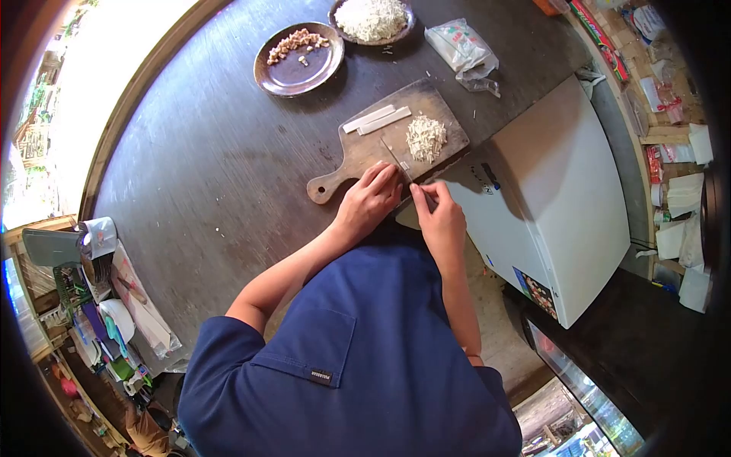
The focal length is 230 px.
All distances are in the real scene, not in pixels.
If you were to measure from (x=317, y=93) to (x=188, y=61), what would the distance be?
17.66 inches

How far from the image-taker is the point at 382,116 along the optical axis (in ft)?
1.33

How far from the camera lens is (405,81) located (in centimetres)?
41.2

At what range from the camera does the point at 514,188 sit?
0.56m

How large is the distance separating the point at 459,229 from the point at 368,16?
1.515ft

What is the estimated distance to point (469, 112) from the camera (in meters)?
0.42

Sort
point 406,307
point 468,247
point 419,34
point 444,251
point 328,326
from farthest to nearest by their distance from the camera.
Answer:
point 468,247
point 419,34
point 444,251
point 406,307
point 328,326

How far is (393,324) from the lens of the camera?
0.866ft

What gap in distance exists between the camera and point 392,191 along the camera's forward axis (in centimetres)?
41.4

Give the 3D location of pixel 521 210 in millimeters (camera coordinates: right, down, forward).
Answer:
(469, -27, 576)

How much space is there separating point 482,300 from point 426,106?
1.52 m

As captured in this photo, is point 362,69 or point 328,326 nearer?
point 328,326

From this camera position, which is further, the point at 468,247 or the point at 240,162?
the point at 468,247

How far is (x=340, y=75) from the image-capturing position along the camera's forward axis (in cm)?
41.2

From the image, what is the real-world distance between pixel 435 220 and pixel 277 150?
1.089 feet

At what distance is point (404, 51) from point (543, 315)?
1.26 metres

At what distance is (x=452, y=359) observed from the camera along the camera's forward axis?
0.23m

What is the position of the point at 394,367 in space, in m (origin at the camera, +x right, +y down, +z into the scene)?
(0.032, 0.152, 0.205)

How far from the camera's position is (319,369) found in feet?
0.63

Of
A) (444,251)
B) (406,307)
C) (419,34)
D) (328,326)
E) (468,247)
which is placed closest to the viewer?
(328,326)

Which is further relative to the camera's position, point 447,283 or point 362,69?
point 362,69

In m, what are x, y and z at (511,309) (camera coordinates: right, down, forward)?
(1.048, 0.628, 1.320)

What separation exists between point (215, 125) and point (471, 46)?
57.9 centimetres
